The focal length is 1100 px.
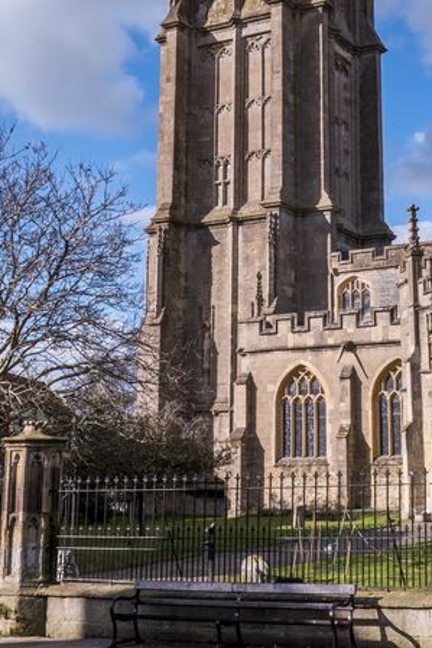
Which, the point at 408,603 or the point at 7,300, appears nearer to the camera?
the point at 408,603

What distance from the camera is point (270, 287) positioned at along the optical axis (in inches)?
1989

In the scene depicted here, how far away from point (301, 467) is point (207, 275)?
14.7 metres

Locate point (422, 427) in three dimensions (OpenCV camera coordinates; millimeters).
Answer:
(6785, 3347, 36572)

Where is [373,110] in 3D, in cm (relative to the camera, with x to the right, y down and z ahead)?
(866, -1168, 5939)

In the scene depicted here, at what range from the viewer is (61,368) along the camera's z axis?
23.6 m

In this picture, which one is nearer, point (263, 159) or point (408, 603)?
point (408, 603)

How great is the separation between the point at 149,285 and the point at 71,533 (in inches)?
1498

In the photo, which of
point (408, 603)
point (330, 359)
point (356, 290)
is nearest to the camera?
point (408, 603)

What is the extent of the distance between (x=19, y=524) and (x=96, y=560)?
13.4 feet

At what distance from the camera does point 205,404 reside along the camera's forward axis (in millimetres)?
52192

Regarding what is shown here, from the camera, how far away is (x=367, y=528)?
23.0 metres

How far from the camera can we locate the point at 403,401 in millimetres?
37405

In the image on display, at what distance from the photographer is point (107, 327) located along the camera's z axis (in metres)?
23.8

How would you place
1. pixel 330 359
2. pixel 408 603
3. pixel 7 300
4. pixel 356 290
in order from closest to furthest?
pixel 408 603, pixel 7 300, pixel 330 359, pixel 356 290

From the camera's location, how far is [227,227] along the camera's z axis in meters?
54.5

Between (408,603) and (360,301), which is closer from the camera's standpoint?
(408,603)

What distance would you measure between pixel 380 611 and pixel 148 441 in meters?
22.3

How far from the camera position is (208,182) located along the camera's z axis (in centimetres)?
5664

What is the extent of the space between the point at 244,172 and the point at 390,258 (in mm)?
10431

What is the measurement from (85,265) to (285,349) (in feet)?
66.1

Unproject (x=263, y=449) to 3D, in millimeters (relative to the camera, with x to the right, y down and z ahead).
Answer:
(1869, 4787, 43621)

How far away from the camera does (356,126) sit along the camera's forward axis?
59.3 m
